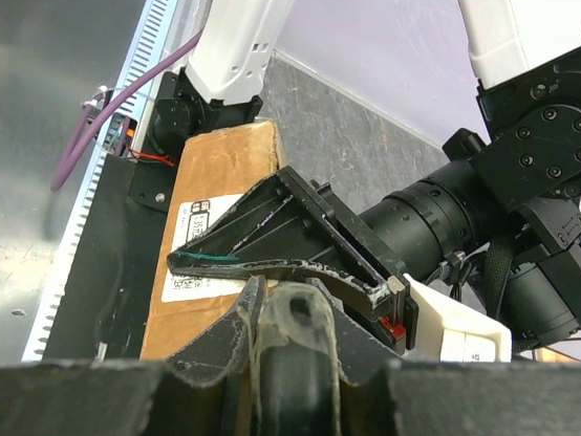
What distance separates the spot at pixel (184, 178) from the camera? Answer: It's 11.1 in away.
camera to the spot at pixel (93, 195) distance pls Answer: The camera is 17.9 in from the spot at pixel (93, 195).
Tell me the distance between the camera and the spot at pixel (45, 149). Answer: I'd estimate 17.5 in.
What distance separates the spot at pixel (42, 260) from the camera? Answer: It's about 16.0 in away.
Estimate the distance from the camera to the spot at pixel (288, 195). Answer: The camera is 8.7 in from the spot at pixel (288, 195).
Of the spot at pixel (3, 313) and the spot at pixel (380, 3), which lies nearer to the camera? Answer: The closer one is the spot at pixel (3, 313).
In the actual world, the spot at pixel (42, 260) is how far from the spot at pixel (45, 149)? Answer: The distance is about 4.9 in.
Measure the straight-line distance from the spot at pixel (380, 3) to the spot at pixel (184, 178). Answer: Somewhere around 21.9 in.
